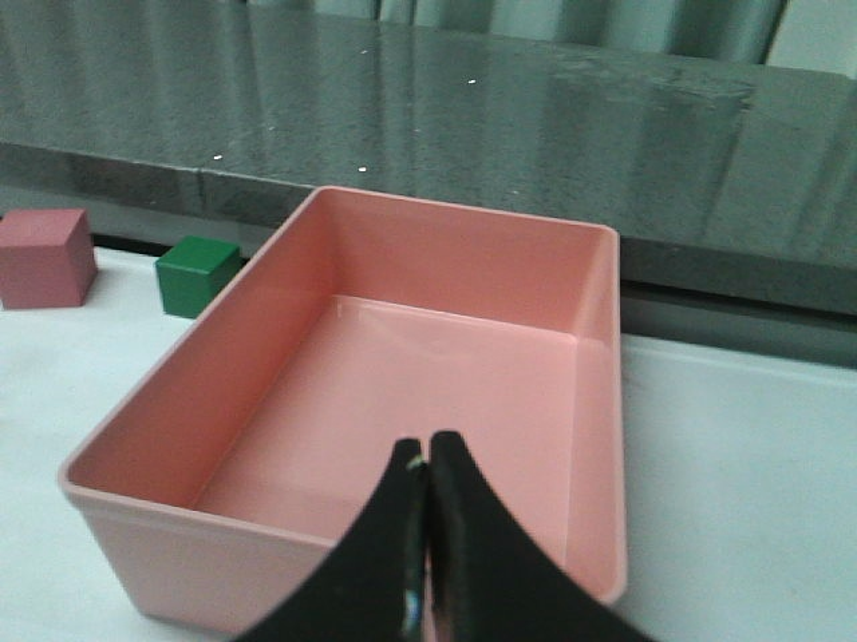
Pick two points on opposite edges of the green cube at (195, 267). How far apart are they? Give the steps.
Actual size: about 6.9 cm
Edges: (162, 304), (220, 241)
Apparent size = sqrt((220 - 162)^2 + (304 - 241)^2) = 86 px
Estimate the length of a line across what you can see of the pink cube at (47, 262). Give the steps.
Actual size: about 8.1 cm
Edges: (46, 211), (48, 307)
Apparent size = sqrt((48 - 46)^2 + (307 - 211)^2) = 96 px
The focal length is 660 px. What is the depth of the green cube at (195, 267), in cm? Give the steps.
Depth = focal length * actual size / apparent size = 660 * 6.9 / 86 = 53.0 cm
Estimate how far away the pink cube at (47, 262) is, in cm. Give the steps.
Depth = focal length * actual size / apparent size = 660 * 8.1 / 96 = 55.7 cm
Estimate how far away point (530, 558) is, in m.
0.075
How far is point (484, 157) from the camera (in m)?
0.625
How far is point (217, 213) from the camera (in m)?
0.577
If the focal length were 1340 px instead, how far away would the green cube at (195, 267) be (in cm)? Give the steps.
Depth = focal length * actual size / apparent size = 1340 * 6.9 / 86 = 107.5 cm
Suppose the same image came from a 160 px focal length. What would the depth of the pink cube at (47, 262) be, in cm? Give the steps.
Depth = focal length * actual size / apparent size = 160 * 8.1 / 96 = 13.5 cm
